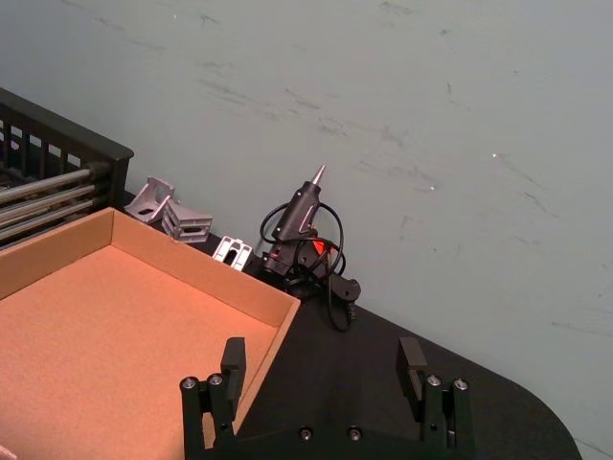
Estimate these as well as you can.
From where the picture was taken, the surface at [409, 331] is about 423 mm away.
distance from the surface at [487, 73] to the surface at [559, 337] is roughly 278 mm
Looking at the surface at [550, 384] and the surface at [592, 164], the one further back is the surface at [550, 384].
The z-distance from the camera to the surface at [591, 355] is 387 mm.
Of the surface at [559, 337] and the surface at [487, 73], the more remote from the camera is the surface at [559, 337].
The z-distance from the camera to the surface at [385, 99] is 361 mm.
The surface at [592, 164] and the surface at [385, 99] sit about 193 mm from each other.
